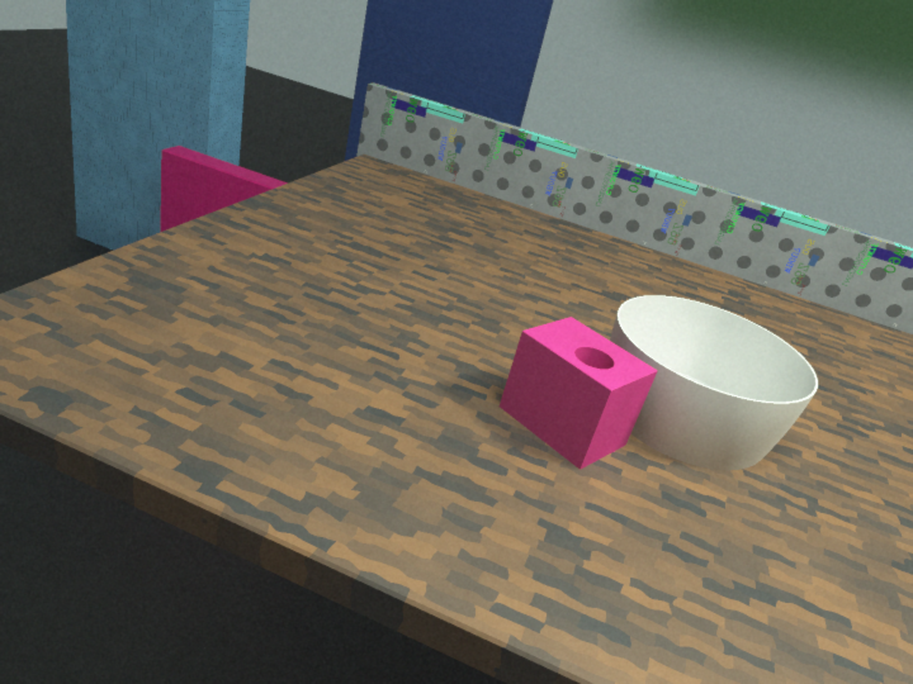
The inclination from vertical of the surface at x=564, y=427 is 0 degrees.
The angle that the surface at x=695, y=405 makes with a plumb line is 5 degrees.
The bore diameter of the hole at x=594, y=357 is 0.03m.
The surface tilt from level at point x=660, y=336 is 81 degrees.
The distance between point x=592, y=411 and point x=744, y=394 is 0.24m.
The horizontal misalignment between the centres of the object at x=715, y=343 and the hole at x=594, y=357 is 0.14m.
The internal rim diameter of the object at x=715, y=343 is 0.17m.
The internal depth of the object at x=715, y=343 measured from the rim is 0.07m.
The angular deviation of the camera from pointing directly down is 61 degrees.
